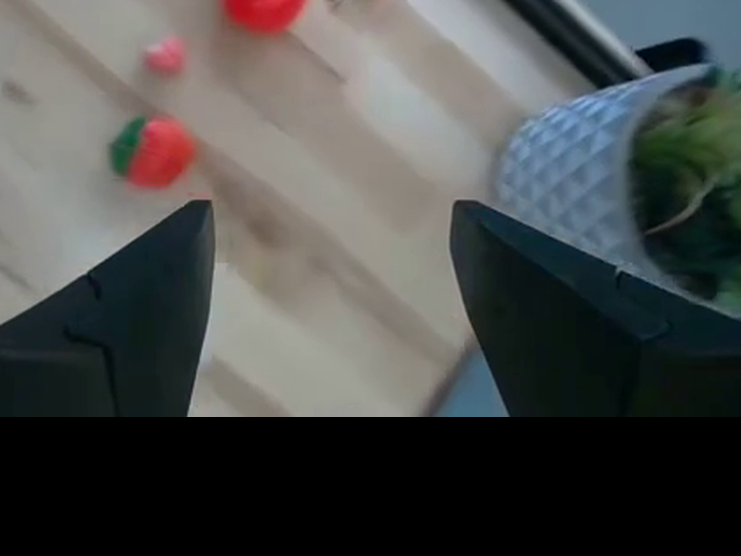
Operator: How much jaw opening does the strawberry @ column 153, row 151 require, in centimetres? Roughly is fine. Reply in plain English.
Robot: About 4 cm.
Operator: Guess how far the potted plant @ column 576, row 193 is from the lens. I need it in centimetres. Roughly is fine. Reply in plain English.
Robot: 31 cm.
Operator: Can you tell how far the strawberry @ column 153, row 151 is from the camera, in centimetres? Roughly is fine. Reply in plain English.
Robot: About 32 cm.
